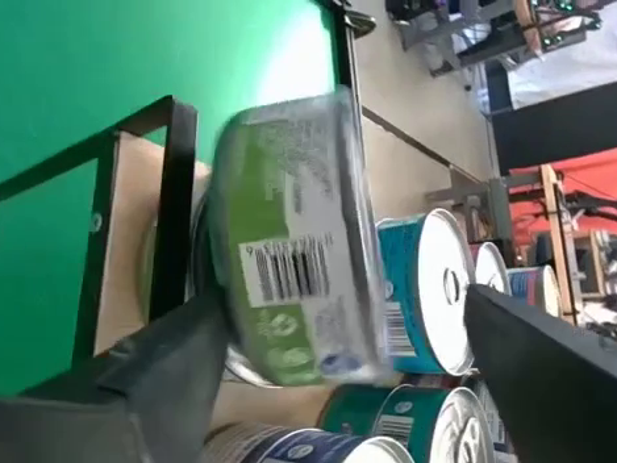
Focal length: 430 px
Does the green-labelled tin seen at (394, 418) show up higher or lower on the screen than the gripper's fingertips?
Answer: lower
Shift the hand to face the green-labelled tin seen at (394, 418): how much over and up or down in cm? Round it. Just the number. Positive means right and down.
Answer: +2, +9
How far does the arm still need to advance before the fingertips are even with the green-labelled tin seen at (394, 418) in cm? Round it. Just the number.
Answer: 6
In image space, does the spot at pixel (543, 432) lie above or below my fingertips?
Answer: below
